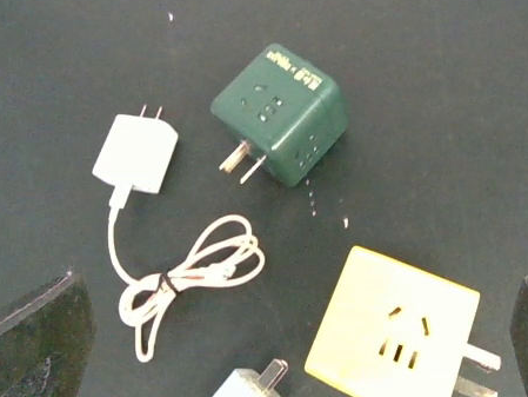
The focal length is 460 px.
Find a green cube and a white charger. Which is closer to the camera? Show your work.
Green cube: at (280, 113), depth: about 25.2 cm
White charger: at (138, 154), depth: about 29.9 cm
Depths: 25.2 < 29.9
Closer to the camera: green cube
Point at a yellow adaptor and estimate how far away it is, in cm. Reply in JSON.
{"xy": [394, 336], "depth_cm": 19.3}
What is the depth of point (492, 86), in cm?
29.8
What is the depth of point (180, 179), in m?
0.31
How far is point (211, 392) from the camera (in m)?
0.25
